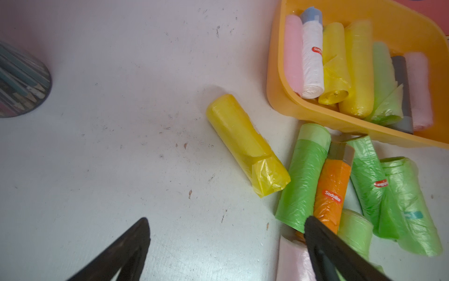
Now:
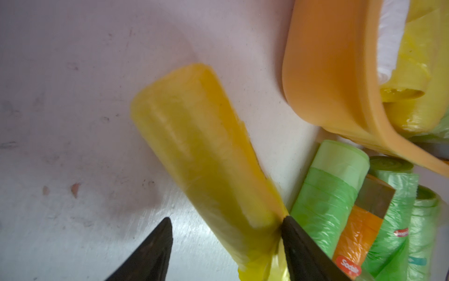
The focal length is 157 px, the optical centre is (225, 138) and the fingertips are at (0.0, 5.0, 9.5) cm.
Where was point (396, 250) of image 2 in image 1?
[381, 198]
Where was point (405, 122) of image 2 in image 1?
[351, 110]
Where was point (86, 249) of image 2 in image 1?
[187, 172]
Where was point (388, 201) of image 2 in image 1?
[351, 154]
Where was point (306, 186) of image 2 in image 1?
[294, 150]
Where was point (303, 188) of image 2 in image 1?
[293, 154]
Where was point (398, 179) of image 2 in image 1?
[359, 144]
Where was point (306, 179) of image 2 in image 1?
[294, 148]
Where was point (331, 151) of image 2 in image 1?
[304, 129]
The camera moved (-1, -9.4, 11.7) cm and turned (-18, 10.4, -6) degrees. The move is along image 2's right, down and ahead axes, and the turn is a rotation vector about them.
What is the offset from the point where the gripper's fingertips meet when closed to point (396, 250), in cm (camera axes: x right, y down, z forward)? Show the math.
In image 1: (381, 198)
Lens distortion: small
Corrected for the turn = (381, 198) rotated by (18, -10.4, 6) degrees = (321, 153)
Disparity in y = 153 − 250 = -97 px
Pixels from centre = 153 − 138 = 15 px
Depth = (focal length × move down − pixels from centre × move ahead) ÷ disparity = (157 × (-9.4) − 15 × 11.7) ÷ (-97) = (-1475.8 − 175.5) ÷ (-97) = -1651.3 ÷ (-97) = 17.0 cm
Right of the camera ≈ 18.7 cm
Down from the camera ≈ 11.4 cm
From the fingertips = (right, down, depth) − fingertips = (18.7, 11.4, 17.0) − (0.0, 5.0, 9.5) = (18.7, 6.4, 7.5) cm
Would closing now pinch that exact spot? no
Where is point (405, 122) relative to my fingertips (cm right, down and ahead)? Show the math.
In image 1: (351, 110)
Lens distortion: small
Corrected for the turn = (351, 110) rotated by (18, -10.4, 6) degrees = (323, 74)
Disparity in x = 323 − 405 = -82 px
Pixels from centre = 323 − 225 = 98 px
Depth = (focal length × move right − pixels from centre × move ahead) ÷ disparity = (157 × (-1) − 98 × 11.7) ÷ (-82) = (-157 − 1146.6) ÷ (-82) = -1303.6 ÷ (-82) = 15.9 cm
Right of the camera = (x − centre x) × depth ÷ focal length = (405 − 225) × 15.9 ÷ 157 = 18.2 cm
Down from the camera = (y − centre y) × depth ÷ focal length = (122 − 138) × 15.9 ÷ 157 = -1.6 cm
From the fingertips = (right, down, depth) − fingertips = (18.2, -1.6, 15.9) − (0.0, 5.0, 9.5) = (18.2, -6.6, 6.4) cm
Would closing now pinch that exact spot? no
